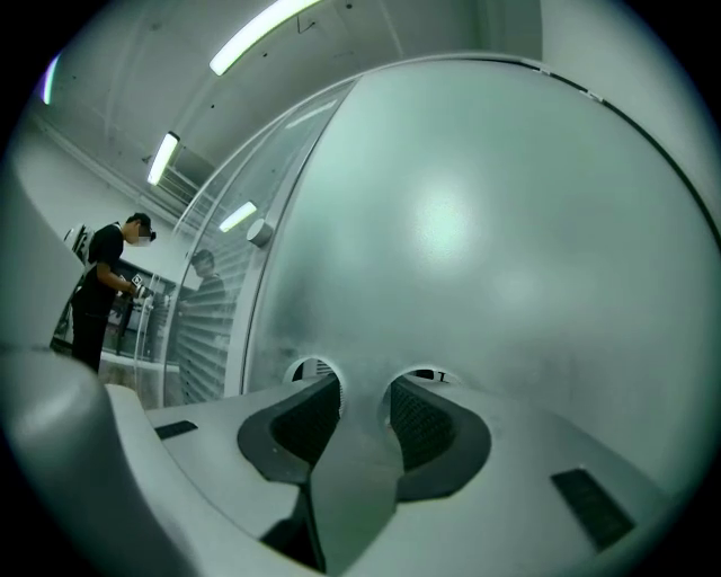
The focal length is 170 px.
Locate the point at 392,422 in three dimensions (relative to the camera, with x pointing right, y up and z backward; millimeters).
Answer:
(19, -84, -90)

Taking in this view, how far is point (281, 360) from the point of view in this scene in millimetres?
121

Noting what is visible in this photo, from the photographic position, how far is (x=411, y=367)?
9.7cm

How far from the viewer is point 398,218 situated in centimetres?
12.4

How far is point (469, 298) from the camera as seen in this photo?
96 mm

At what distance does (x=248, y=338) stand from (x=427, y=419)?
0.15 m

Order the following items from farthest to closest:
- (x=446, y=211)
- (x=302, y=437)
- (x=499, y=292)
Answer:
(x=446, y=211)
(x=499, y=292)
(x=302, y=437)

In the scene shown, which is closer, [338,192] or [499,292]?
[499,292]

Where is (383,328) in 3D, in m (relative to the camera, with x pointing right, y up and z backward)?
(0.014, -0.025, -0.106)

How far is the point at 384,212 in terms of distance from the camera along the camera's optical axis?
129 millimetres

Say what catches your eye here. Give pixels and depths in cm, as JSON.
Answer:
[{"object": "door", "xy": [474, 224], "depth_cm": 10.6}]

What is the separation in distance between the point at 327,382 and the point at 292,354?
42mm

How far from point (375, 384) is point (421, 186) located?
154 mm

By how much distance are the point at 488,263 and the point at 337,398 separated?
13.2cm

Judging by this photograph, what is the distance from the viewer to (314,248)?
137 millimetres

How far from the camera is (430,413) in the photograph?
62mm

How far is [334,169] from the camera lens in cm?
16.2
